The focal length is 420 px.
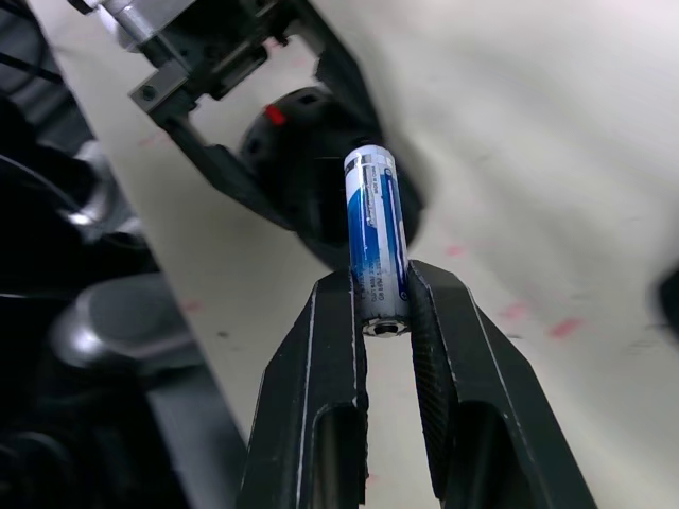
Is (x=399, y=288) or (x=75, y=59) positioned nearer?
(x=399, y=288)

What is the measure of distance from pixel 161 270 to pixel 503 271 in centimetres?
17.8

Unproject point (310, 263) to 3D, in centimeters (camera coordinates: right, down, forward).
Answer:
(-1.4, 0.6, 20.5)

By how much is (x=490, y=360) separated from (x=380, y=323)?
3.0cm

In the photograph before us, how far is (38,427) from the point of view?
0.919 feet

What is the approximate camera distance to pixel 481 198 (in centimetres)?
19.1

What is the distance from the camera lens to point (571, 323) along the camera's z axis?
165 mm

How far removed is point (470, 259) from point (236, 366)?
0.399 ft

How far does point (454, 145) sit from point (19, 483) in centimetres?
30.7

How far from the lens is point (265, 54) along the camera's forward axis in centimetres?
20.8

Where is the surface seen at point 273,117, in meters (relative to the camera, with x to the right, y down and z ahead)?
(-0.032, -0.065, 0.204)

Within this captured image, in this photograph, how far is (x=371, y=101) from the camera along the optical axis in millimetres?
197

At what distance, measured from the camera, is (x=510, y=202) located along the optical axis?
0.611 feet

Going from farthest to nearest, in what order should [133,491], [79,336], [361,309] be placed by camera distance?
[79,336] → [133,491] → [361,309]

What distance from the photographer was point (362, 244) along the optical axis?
4.01 inches

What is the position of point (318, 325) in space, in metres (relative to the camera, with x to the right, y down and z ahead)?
(-0.003, 0.013, 0.071)

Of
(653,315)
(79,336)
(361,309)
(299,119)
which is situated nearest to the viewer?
(361,309)

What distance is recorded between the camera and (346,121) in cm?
20.0

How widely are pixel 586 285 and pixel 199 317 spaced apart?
0.180 meters

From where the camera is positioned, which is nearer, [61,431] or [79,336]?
[61,431]

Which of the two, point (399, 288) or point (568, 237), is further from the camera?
point (568, 237)

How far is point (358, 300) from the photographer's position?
82mm

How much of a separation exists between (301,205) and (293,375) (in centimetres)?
13.3
